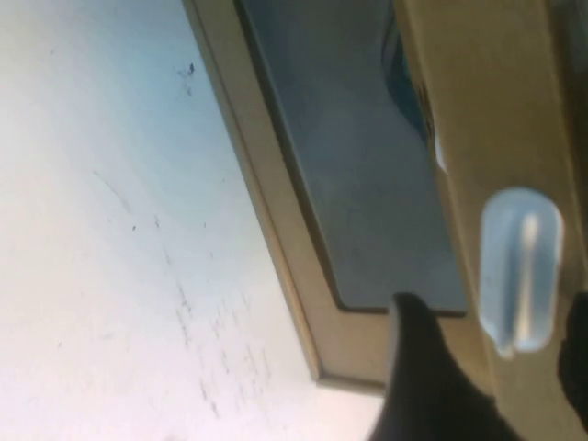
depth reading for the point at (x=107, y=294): 0.24 m
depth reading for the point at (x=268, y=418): 0.31 m
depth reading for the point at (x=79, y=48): 0.24 m
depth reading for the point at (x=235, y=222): 0.30 m
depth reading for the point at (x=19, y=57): 0.22 m
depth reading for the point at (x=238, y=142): 0.30 m
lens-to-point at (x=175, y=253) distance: 0.27 m
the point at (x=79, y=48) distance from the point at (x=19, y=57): 0.03 m
